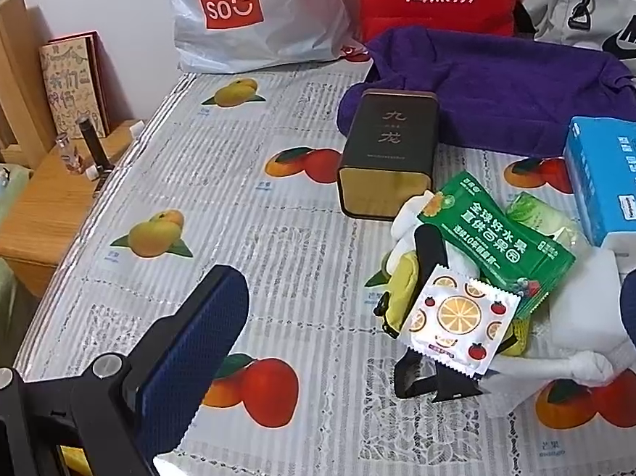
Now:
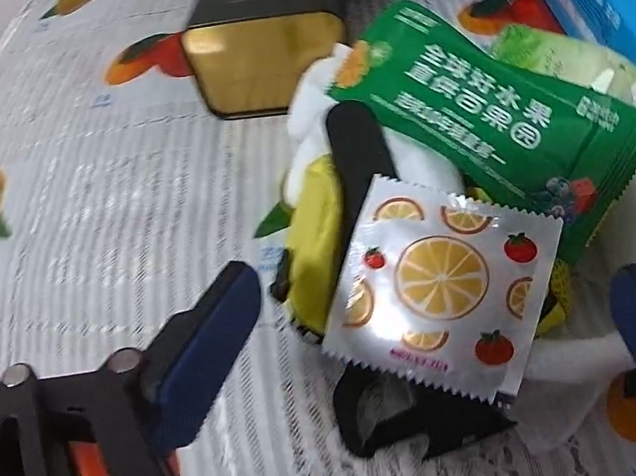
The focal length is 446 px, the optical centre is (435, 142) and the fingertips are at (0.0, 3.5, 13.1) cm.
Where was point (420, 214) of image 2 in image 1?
[455, 285]
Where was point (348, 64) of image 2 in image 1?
[431, 203]
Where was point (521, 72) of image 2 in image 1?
[516, 224]
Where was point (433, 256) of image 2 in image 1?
[457, 305]
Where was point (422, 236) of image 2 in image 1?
[453, 295]
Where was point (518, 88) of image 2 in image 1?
[513, 232]
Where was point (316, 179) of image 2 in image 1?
[406, 261]
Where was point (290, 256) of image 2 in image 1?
[388, 296]
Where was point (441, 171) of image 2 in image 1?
[469, 267]
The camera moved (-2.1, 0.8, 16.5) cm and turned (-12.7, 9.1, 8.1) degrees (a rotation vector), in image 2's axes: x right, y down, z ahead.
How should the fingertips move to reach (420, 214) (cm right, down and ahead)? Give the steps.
Match in image 1: (455, 285)
Lens distortion: too large to triangulate
Estimated depth ≈ 14.3 cm
Right of the camera = (x - centre x) × depth / focal length = (420 - 435) × 14.3 / 446 = -0.5 cm
Down from the camera = (y - centre y) × depth / focal length = (214 - 142) × 14.3 / 446 = 2.3 cm
Offset = (right, down, depth) - fingertips = (-0.5, 2.3, 14.3) - (0.0, 3.5, 13.1) = (-0.5, -1.2, 1.2) cm
If I closed now, would that point be between the fingertips? no
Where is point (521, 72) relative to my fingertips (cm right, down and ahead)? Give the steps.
Match in image 1: (516, 224)
Lens distortion: small
With the camera's turn undone = (516, 224) rotated by (12.7, -9.1, -8.1) degrees = (447, 117)
Disparity in x = 447 - 521 = -74 px
Pixels from centre = 447 - 435 = 12 px
Depth = (focal length × move right - pixels from centre × move ahead) / disparity = (446 × (-2.1) - 12 × 16.5) / (-74) = (-936.6 - 198) / (-74) = -1134.6 / (-74) = 15.3 cm
Right of the camera = (x - centre x) × depth / focal length = (521 - 435) × 15.3 / 446 = 3.0 cm
Down from the camera = (y - centre y) × depth / focal length = (72 - 142) × 15.3 / 446 = -2.4 cm
Offset = (right, down, depth) - fingertips = (3.0, -2.4, 15.3) - (0.0, 3.5, 13.1) = (3.0, -5.9, 2.2) cm
If I closed now, would that point be between the fingertips? no
